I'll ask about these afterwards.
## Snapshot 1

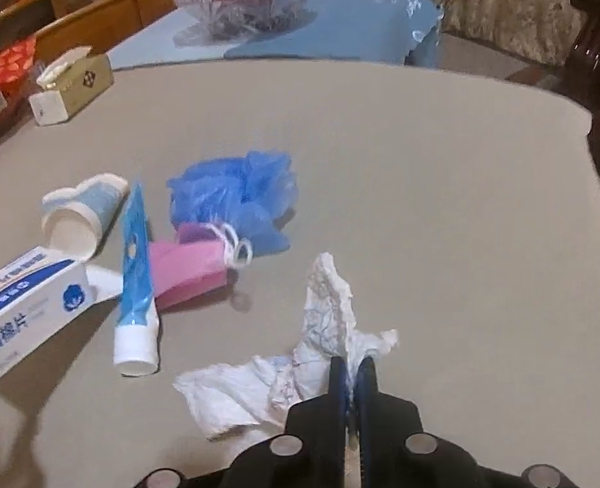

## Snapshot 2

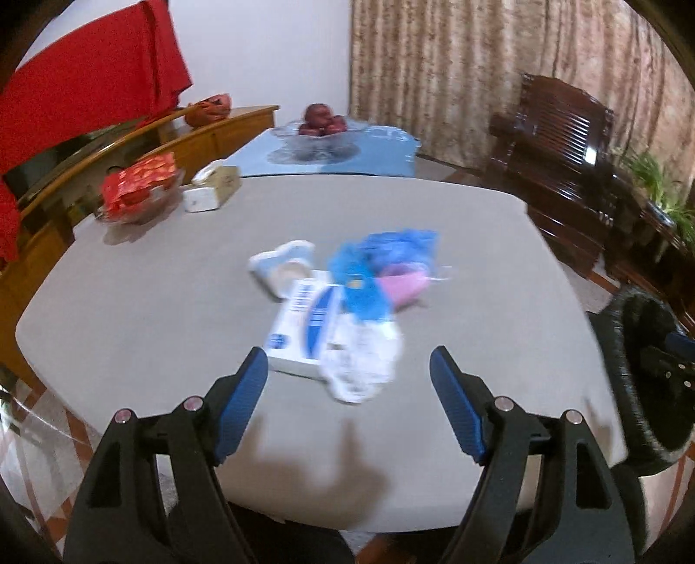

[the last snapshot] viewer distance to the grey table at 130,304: 31.3 cm
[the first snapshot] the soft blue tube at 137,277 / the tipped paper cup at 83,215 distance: 9.0 cm
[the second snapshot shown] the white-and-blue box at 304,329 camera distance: 25.2 cm
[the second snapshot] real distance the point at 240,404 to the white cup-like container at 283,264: 22.4 cm
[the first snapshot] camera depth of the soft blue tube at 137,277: 23.0 cm
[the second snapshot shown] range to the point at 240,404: 8.2 cm
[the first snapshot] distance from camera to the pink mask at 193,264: 22.5 cm
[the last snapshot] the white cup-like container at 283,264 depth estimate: 29.4 cm
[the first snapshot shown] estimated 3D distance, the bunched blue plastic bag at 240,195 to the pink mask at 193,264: 5.8 cm
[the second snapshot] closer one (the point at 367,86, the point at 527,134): the point at 527,134
